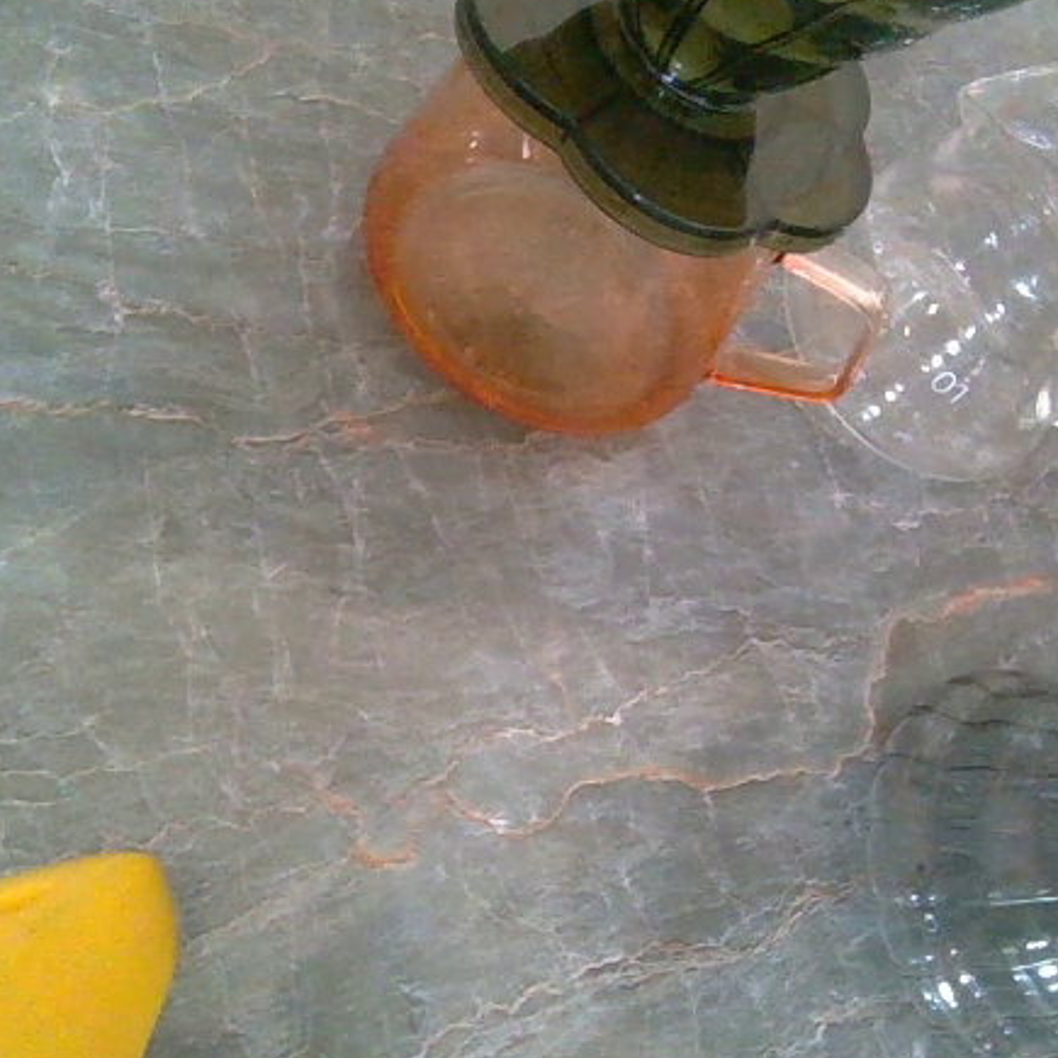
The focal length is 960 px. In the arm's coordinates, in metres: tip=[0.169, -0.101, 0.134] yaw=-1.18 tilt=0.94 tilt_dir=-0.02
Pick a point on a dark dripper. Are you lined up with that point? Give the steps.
Dark dripper: at (689, 86)
Where the gripper would land, going straight down: (356, 919)
Gap right in the picture ≈ 0.027 m
Gap up in the picture ≈ 0.148 m
Picture right, in the arm's axes = (cos(yaw), sin(yaw)) = (cos(-1.18), sin(-1.18)) = (0.381, -0.925)
Picture up, in the arm's axes = (-sin(yaw), cos(yaw)) = (0.925, 0.381)
Move = gap right * picture right + gap up * picture up = 0.027 * (0.381, -0.925) + 0.148 * (0.925, 0.381) = (0.147, 0.031) m
Target = tip + move = (0.169, -0.101) + (0.147, 0.031) = (0.316, -0.070) m
Length of the move = sqrt(0.147^2 + 0.031^2) = 0.150 m
Lined up (within 0.02 m)? 0.150 >= 0.02, so no
